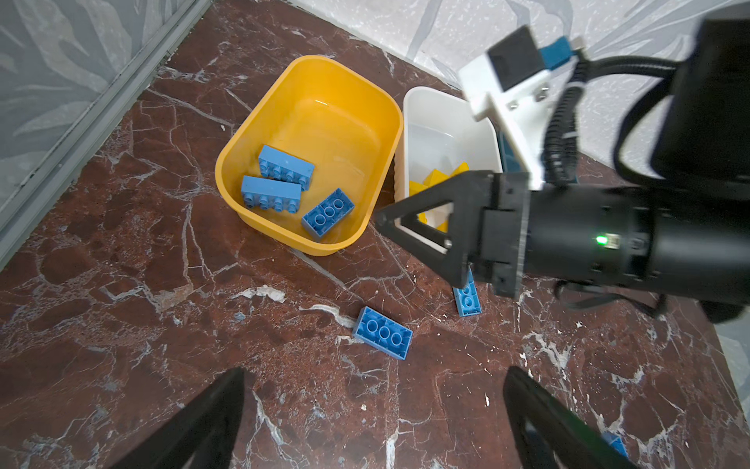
which object is farther from the fingertips, the blue lego at (x=282, y=167) or the blue brick at (x=381, y=333)? select one please.
A. the blue lego
B. the blue brick
Answer: A
Which lateral direction should the end effector move to get clear of the yellow tub at (x=324, y=116)?
A. left
B. right
Answer: B
With the yellow tub at (x=324, y=116) as the fixed target, is the blue brick at (x=381, y=333) moved down or up in the image?
A. up
B. down
Answer: A
